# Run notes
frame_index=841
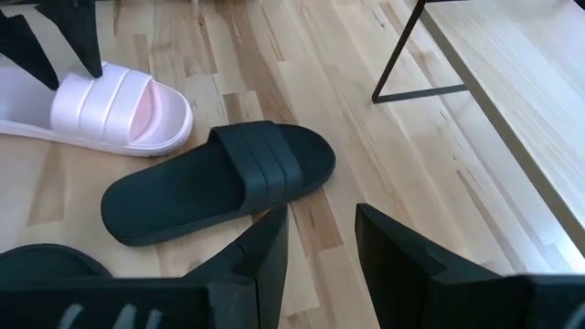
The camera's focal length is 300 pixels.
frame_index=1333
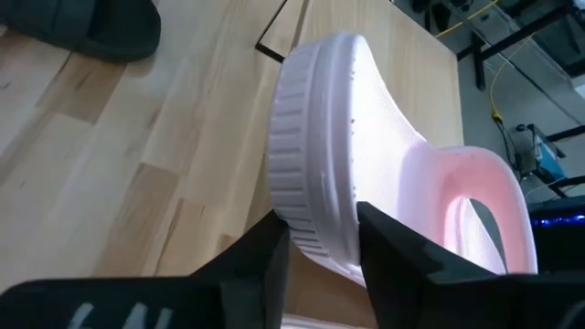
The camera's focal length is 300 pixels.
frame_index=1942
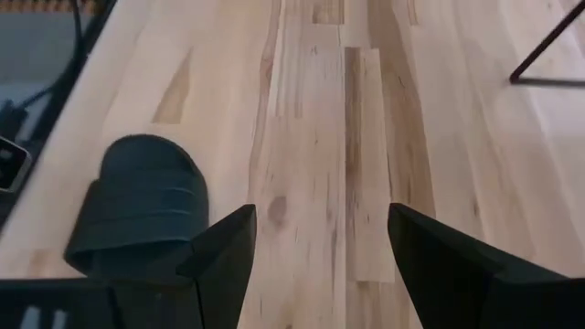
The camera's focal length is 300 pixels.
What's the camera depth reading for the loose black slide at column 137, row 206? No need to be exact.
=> 227 millimeters
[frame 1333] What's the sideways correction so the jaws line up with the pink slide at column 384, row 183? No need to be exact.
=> 33 millimeters right
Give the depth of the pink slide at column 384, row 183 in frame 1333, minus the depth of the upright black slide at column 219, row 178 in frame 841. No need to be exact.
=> -151 millimeters
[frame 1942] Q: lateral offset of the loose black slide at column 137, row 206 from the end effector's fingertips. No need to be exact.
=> 135 millimeters left
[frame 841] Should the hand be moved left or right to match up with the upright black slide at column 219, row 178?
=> Left
